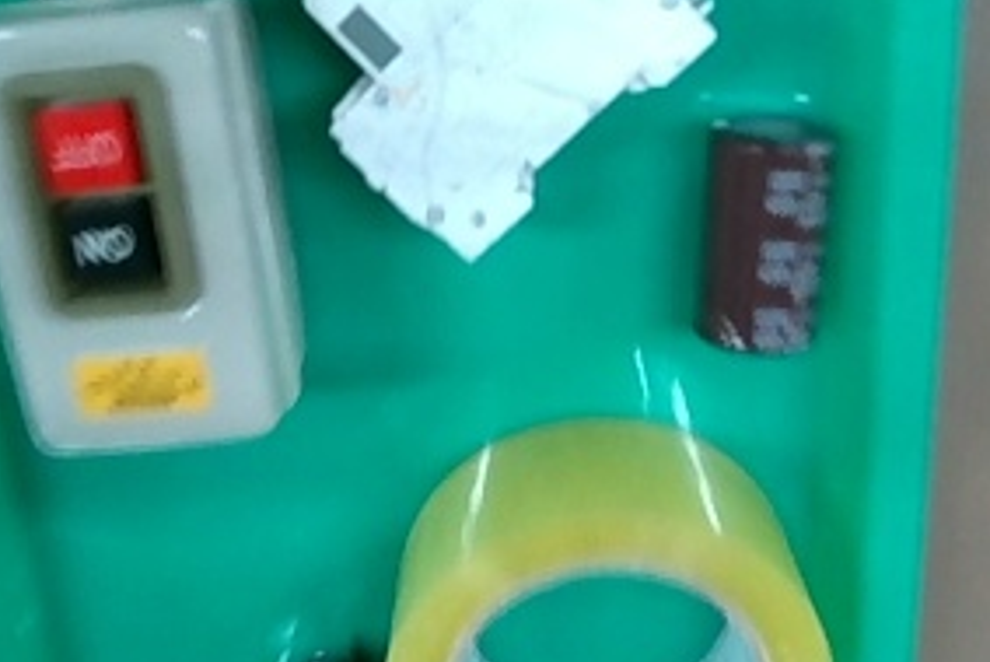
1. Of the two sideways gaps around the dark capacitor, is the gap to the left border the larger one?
yes
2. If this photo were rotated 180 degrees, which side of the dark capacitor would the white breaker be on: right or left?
right
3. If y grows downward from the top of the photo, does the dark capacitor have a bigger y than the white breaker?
yes
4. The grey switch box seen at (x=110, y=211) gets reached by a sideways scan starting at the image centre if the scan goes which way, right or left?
left
